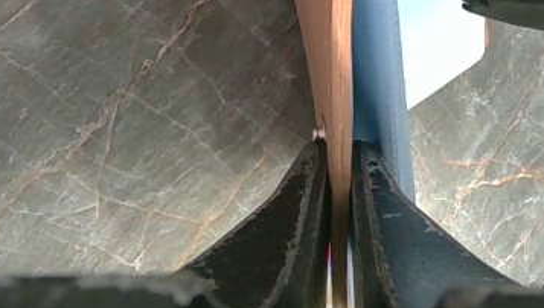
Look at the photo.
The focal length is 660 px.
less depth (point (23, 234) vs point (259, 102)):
point (23, 234)
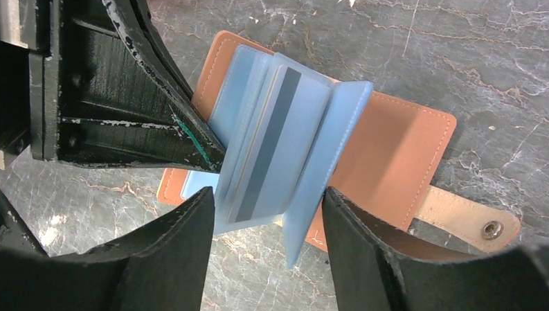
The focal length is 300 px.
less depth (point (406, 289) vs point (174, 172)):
point (406, 289)
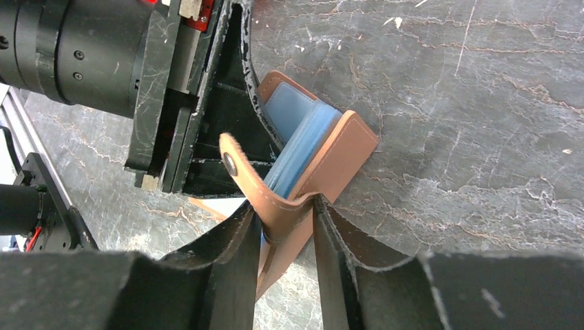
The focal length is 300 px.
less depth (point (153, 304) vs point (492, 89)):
point (153, 304)
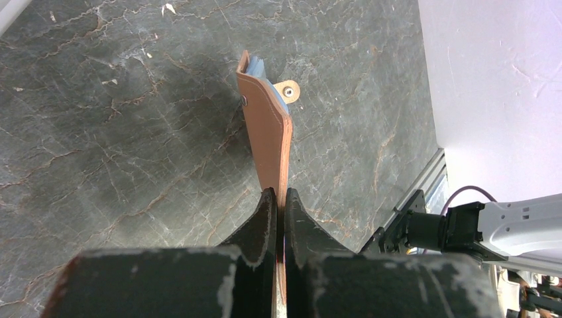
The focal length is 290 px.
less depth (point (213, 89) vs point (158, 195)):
point (158, 195)
